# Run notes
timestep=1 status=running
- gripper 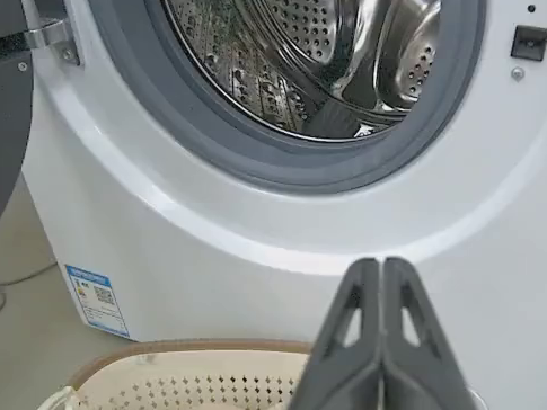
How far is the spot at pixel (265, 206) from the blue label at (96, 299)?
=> 12.6 inches
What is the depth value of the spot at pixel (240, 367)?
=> 23.5 inches
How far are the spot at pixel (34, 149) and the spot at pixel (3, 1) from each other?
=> 7.1 inches
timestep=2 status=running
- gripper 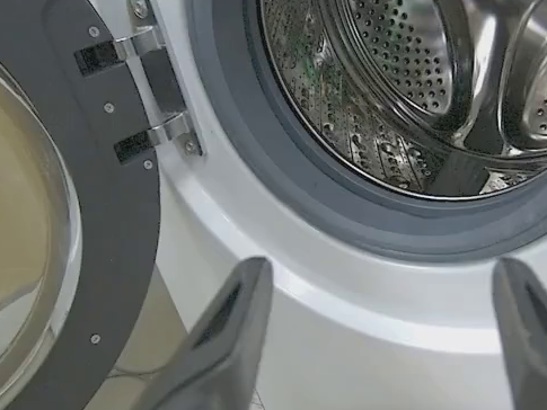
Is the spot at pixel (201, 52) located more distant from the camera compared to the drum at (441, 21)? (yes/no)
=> no
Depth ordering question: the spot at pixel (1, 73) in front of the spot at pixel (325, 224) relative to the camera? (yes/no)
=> yes
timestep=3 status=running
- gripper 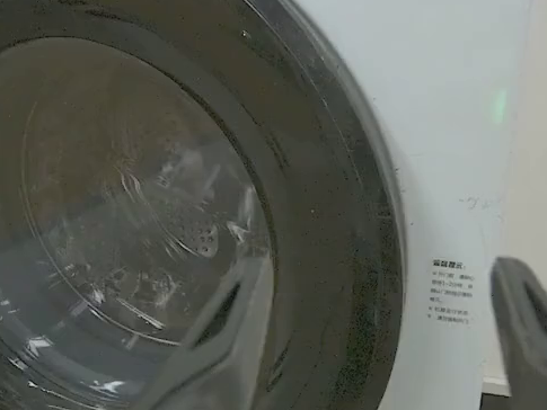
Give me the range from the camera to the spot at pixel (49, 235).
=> 20.9 inches
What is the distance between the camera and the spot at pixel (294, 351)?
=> 15.3 inches
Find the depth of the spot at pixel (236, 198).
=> 17.7 inches
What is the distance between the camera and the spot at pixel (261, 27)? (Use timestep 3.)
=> 12.6 inches
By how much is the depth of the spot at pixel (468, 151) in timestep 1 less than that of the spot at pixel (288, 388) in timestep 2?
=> 8.2 inches
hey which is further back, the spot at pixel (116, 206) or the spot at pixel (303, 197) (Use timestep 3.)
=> the spot at pixel (116, 206)
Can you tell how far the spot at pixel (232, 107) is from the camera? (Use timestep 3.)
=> 14.2 inches
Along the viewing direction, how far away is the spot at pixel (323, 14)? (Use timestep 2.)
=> 29.8 inches
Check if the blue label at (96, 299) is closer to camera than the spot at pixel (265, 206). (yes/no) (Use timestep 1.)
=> no
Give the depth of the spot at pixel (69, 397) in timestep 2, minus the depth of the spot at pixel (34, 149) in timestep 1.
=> -6.8 inches
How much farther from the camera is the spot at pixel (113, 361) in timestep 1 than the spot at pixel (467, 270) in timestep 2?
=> 6.4 inches
